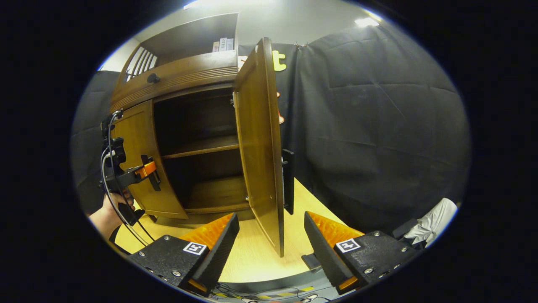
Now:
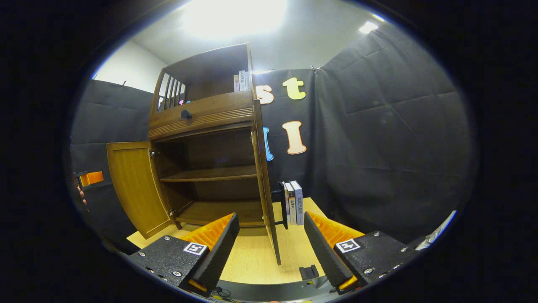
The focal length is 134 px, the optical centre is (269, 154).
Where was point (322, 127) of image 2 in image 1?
[301, 99]
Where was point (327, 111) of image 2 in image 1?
[308, 84]
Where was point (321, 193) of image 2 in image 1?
[299, 167]
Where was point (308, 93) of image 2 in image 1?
[289, 66]
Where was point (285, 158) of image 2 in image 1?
hidden
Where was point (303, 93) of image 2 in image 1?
[284, 66]
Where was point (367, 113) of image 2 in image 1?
[354, 89]
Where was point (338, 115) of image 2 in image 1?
[320, 89]
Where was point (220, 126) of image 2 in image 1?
[194, 88]
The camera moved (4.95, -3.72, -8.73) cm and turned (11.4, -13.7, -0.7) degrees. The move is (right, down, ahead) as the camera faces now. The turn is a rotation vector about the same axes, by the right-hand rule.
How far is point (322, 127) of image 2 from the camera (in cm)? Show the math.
Match in image 1: (301, 99)
Lens distortion: too large to triangulate
Estimated depth ≈ 105.6 cm
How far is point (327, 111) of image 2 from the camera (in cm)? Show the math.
Match in image 1: (308, 84)
Lens distortion: too large to triangulate
Estimated depth ≈ 98.6 cm
